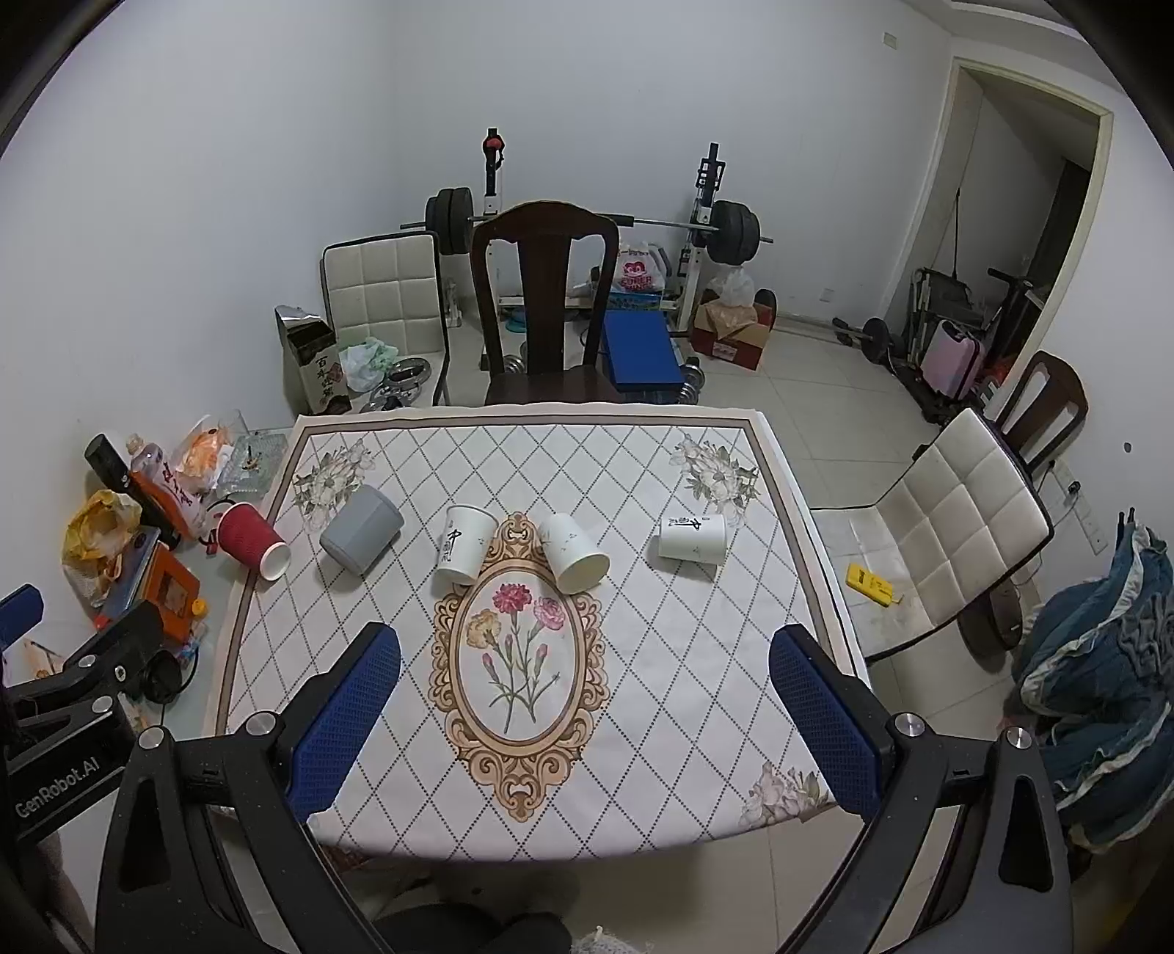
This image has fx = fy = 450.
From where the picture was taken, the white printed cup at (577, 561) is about 20.9 inches away.
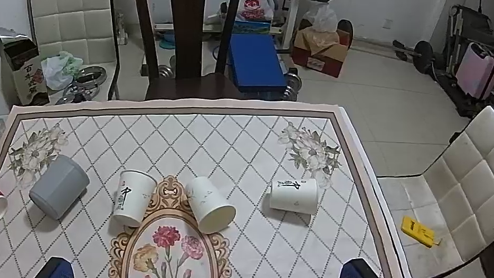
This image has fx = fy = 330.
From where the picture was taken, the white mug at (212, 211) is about 21.4 inches away.
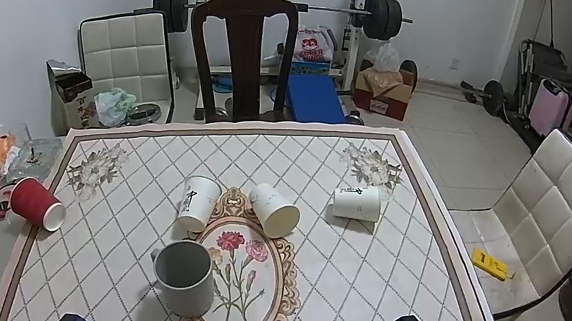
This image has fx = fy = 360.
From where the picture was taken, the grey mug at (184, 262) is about 20.7 inches away.
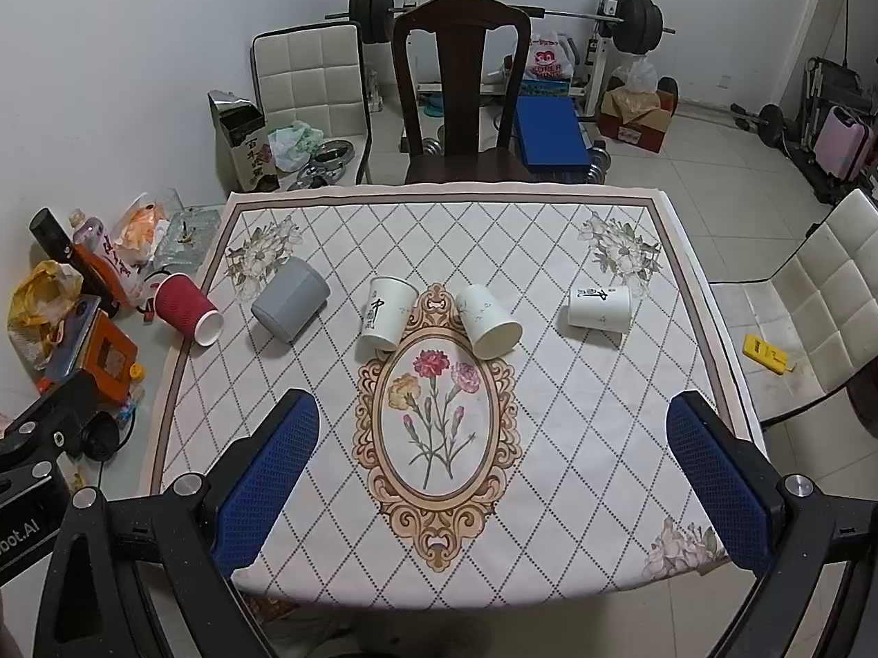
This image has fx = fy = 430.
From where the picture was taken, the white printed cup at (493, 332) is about 21.4 inches away.
